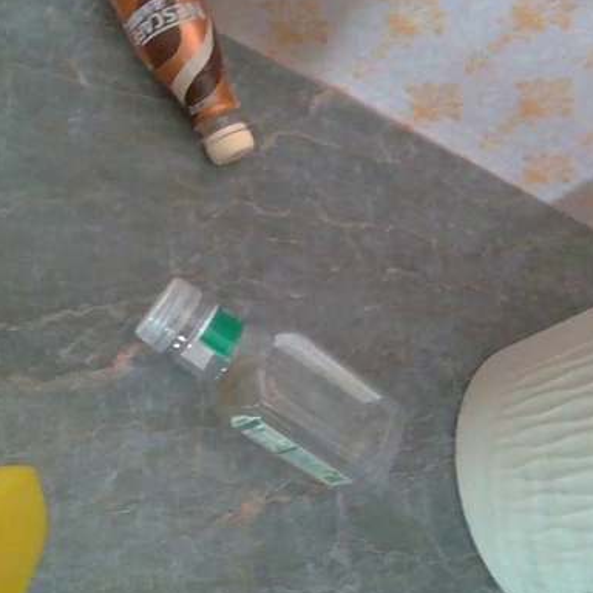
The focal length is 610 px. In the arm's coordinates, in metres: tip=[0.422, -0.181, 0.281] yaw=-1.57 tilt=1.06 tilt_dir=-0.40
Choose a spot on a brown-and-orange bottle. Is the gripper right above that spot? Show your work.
Brown-and-orange bottle: at (169, 28)
Spot straight below the gripper: (33, 542)
Error right in the image ~ 0.010 m
Error up in the image ~ 0.302 m
Image right, in the arm's axes = (cos(yaw), sin(yaw)) = (cos(-1.57), sin(-1.57)) = (0.001, -1.000)
Image up, in the arm's axes = (-sin(yaw), cos(yaw)) = (1.000, 0.001)
Move = error right * image right + error up * image up = 0.010 * (0.001, -1.000) + 0.302 * (1.000, 0.001) = (0.302, -0.010) m
New position = tip + move = (0.422, -0.181) + (0.302, -0.010) = (0.724, -0.191) m
Length of the move = sqrt(0.302**2 + (-0.010)**2) = 0.302 m
Lined up (within 0.02 m)? 0.302 >= 0.02, so no
